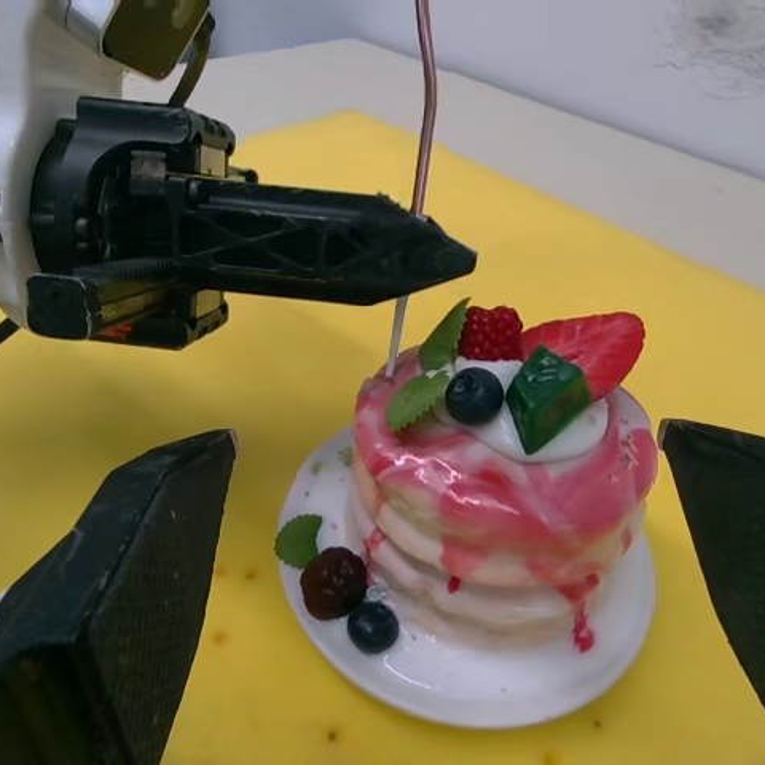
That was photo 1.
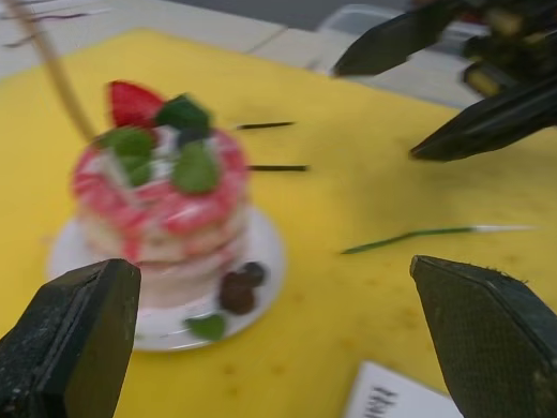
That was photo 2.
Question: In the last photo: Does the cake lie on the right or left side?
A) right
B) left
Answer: B)

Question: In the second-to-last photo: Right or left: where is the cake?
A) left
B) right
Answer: B)

